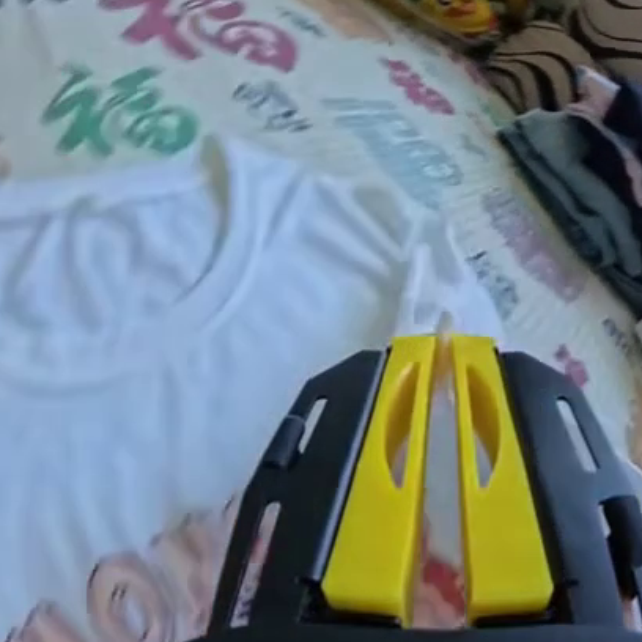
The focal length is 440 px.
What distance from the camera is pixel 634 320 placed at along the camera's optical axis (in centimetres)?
58.7

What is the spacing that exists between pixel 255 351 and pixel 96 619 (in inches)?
6.28

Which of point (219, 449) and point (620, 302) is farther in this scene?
point (620, 302)

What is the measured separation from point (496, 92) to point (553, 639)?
3.520 feet

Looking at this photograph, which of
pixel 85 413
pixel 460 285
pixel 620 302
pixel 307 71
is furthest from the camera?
pixel 620 302

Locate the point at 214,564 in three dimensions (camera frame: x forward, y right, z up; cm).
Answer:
(19.0, -5.5, -11.0)

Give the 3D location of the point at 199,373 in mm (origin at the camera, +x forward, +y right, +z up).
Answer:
(236, -66, -27)

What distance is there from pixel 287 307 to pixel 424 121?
410 mm

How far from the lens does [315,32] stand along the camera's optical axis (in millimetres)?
555

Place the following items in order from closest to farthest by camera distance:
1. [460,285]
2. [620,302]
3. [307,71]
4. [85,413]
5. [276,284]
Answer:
[85,413] → [276,284] → [460,285] → [307,71] → [620,302]

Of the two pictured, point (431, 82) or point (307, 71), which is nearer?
point (307, 71)

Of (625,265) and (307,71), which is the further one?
(625,265)

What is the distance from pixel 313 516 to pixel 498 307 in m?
0.37

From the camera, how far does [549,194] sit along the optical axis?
620 mm

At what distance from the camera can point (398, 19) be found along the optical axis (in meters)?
0.83

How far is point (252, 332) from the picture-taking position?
0.862ft

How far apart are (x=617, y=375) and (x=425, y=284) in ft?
0.99

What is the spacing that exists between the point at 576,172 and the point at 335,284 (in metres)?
0.53

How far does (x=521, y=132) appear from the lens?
667 mm

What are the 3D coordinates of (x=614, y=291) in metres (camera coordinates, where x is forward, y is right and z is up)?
(0.599, 0.464, 0.049)

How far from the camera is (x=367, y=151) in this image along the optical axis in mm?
435

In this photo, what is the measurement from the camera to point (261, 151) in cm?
35.5

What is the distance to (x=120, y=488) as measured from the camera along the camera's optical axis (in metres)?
0.19
